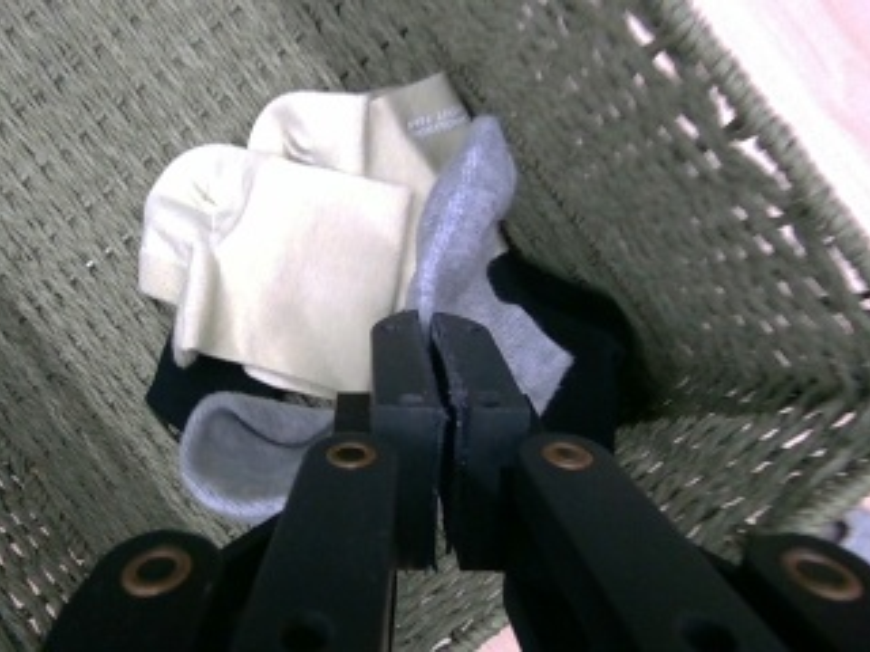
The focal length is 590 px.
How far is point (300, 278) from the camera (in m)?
0.217
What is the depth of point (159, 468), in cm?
25.0
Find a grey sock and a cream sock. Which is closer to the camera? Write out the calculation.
Grey sock: at (474, 191), depth ≈ 14.5 cm
Cream sock: at (275, 237), depth ≈ 21.8 cm
Depths: 14.5 < 21.8
Closer to the camera: grey sock
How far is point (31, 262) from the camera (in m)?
0.248
